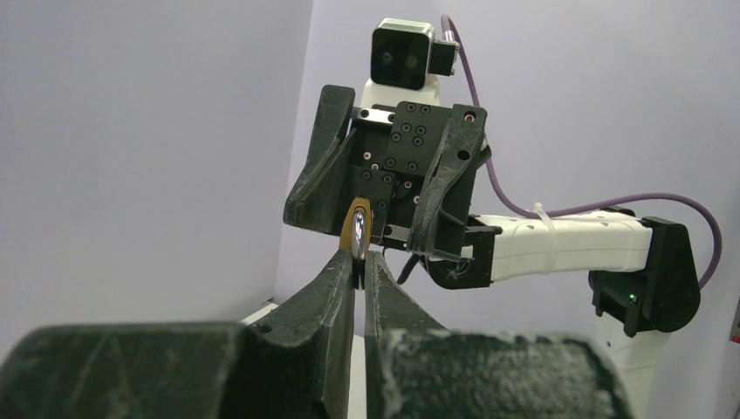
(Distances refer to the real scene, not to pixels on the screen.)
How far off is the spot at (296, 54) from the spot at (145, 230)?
The actual distance between the spot at (145, 230) and the spot at (296, 54) is close to 52.9 centimetres.
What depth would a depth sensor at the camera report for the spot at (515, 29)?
The range from the camera to the spot at (515, 29) is 79.0 centimetres.
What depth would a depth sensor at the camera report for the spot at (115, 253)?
The camera is separated from the spot at (115, 253) by 61.3 centimetres.
